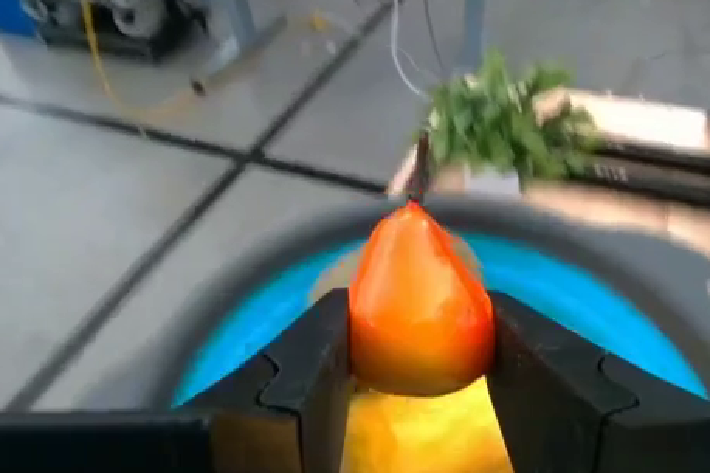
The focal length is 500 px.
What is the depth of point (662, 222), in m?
0.51
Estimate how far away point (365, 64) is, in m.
2.49
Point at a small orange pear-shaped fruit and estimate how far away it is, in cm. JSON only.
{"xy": [419, 300], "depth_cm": 9.0}
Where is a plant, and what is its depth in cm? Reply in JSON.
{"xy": [487, 131], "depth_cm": 44.6}
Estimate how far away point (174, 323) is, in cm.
18.4
